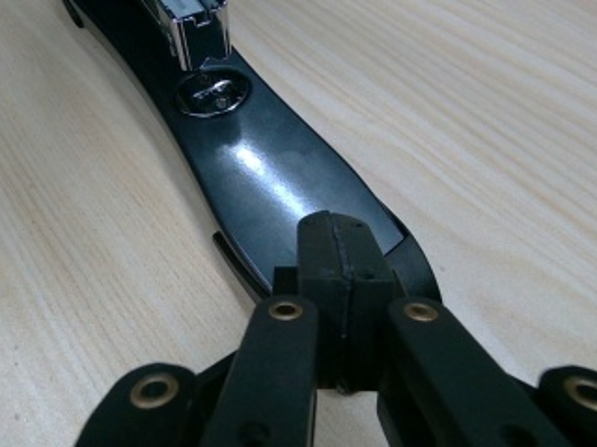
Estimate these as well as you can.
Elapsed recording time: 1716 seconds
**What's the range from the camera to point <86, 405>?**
0.108 meters.

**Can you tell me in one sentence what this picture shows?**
A black stapler with a shiny metal front end lies on a pale wood-grain surface, with the black jaws of a gripper in the foreground.

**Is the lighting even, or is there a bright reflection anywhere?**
Bright glare on the black base

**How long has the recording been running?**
1716 seconds

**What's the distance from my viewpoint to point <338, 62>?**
0.178 meters.

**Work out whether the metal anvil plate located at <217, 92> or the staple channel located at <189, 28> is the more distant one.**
The metal anvil plate.

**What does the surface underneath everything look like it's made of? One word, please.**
Wood

